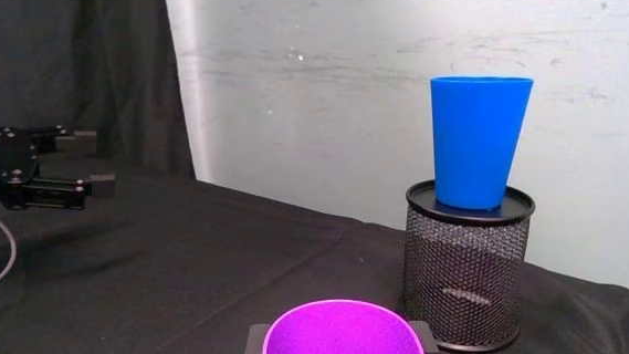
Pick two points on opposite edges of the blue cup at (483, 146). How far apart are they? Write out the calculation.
Real size: about 5.0 cm
Endpoints: (433, 146), (516, 146)
Apparent size = 516 - 433 = 83 px
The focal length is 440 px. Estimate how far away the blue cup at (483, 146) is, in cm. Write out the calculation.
Depth = focal length * real size / apparent size = 440 * 5.0 / 83 = 26.5 cm
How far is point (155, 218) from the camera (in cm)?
53.3
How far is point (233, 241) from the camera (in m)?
0.466
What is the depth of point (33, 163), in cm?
33.8
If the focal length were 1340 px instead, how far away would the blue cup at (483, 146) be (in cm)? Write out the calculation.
Depth = focal length * real size / apparent size = 1340 * 5.0 / 83 = 80.7 cm
